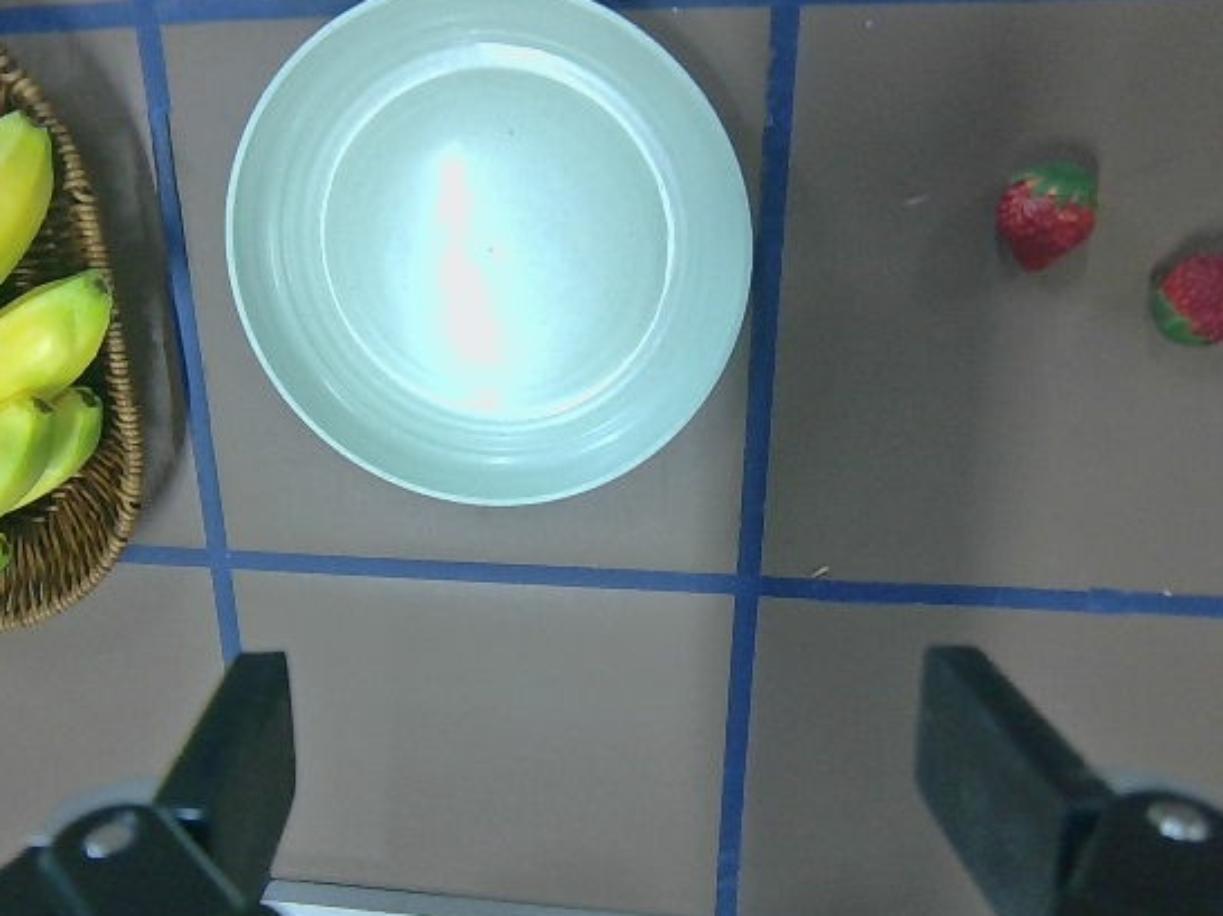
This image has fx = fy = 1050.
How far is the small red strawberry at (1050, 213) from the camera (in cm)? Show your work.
True size ≈ 3.0 cm
Endpoints: (1024, 173), (1073, 248)
Size in the image = √((1073 − 1024)² + (248 − 173)²) = 90 px
Depth = focal length × true size ÷ size in the image = 1050 × 3.0 ÷ 90 = 35.0 cm
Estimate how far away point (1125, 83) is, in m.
0.360
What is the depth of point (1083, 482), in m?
0.413
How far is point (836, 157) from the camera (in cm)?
38.2
